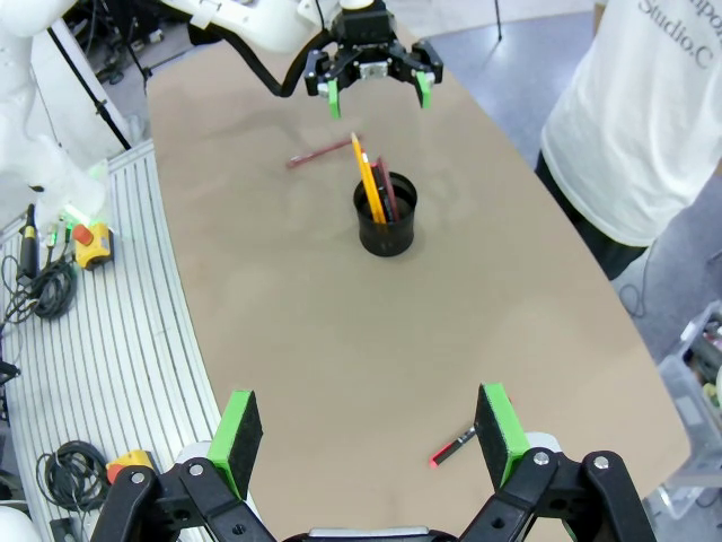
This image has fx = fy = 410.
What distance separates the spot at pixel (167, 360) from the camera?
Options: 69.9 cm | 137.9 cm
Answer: 69.9 cm
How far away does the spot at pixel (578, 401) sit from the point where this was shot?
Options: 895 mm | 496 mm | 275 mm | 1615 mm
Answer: 496 mm
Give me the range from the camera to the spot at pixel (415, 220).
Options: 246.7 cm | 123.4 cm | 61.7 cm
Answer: 61.7 cm
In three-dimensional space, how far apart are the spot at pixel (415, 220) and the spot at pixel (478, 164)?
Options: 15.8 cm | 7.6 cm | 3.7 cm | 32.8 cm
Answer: 15.8 cm
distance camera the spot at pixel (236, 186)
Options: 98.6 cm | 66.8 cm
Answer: 66.8 cm
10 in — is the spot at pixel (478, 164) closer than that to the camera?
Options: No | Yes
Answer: No
